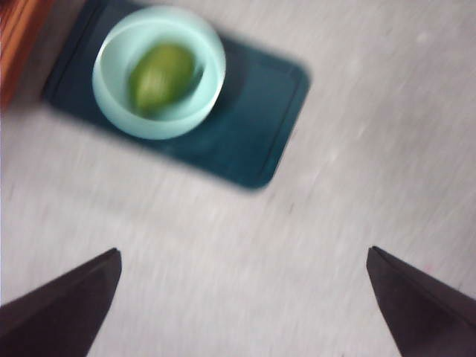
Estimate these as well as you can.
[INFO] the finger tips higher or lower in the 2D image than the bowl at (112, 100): lower
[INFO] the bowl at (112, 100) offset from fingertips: left: 12.8 cm, then up: 2.3 cm, then forward: 22.9 cm
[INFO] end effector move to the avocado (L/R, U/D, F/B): left: 8.2 cm, then up: 4.3 cm, then forward: 23.9 cm
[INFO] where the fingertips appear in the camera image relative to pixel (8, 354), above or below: above
